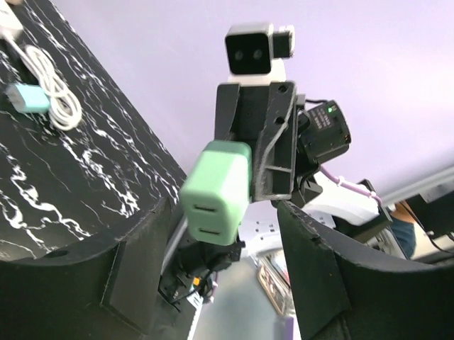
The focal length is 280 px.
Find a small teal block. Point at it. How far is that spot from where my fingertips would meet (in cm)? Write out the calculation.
Where the fingertips would meet: pixel (224, 208), depth ~ 14.9 cm
Small teal block: pixel (20, 98), depth ~ 43.0 cm
Forward = object depth - fingertip depth = 43.0 - 14.9 = 28.1 cm
Right of the fingertips ~ -32.4 cm
Down from the fingertips ~ -13.7 cm
Total distance = sqrt(forward**2 + right**2 + down**2) = sqrt(28.1**2 + (-32.4)**2 + (-13.7)**2) = 45.0 cm
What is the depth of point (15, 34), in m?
0.490
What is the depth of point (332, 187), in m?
0.428
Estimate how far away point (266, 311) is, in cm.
78.7
